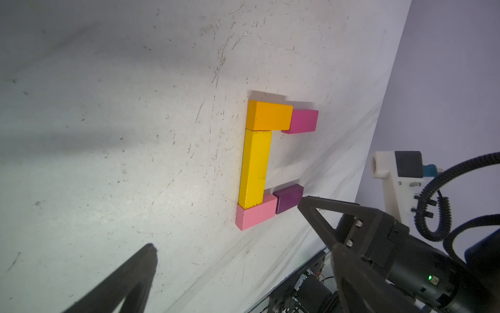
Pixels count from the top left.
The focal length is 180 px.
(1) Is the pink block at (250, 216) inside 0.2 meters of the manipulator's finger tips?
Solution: yes
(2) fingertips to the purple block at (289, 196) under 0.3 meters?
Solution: yes
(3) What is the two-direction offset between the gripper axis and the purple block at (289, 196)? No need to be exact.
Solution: In gripper coordinates, pointing the fingers straight at the purple block at (289, 196) calls for a shift of 0.07 meters right and 0.09 meters down.
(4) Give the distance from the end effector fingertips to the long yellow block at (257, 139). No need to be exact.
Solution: The gap between the jaw tips and the long yellow block at (257, 139) is about 0.12 meters.
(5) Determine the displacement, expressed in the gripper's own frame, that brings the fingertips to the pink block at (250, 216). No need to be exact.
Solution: In the gripper frame, the offset from the fingertips to the pink block at (250, 216) is 0.01 meters right, 0.08 meters down and 0.11 meters forward.
